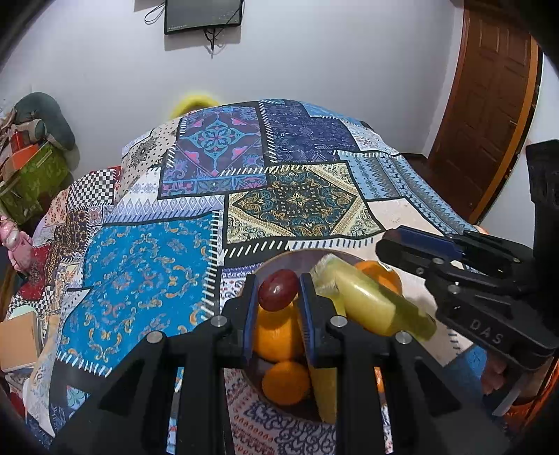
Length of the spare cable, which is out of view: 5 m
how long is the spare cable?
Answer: 5 m
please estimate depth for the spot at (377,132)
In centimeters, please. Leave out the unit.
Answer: 153.8
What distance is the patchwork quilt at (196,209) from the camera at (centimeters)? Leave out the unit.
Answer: 33.3
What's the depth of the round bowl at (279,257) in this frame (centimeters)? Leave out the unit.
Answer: 23.8
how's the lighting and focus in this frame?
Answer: well lit, mostly sharp
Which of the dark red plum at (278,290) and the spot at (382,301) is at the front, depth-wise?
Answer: dark red plum at (278,290)
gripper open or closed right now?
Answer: It's partly open, with the fingers closed in around an object.
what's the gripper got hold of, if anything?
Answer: a shiny dark red round object
